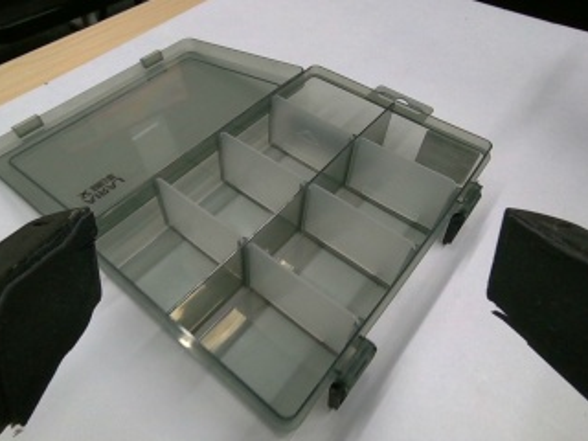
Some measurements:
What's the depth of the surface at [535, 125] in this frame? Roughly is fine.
Estimated at 32 centimetres.
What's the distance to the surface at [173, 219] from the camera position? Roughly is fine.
Close to 22 centimetres.
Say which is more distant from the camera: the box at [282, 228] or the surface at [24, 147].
It's the surface at [24, 147].
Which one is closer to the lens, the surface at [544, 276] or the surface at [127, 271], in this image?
The surface at [544, 276], it seems.
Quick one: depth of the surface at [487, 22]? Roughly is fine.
43 centimetres, roughly.
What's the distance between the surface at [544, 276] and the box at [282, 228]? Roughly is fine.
My estimate is 15 centimetres.
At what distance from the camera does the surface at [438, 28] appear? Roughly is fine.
About 42 centimetres from the camera.
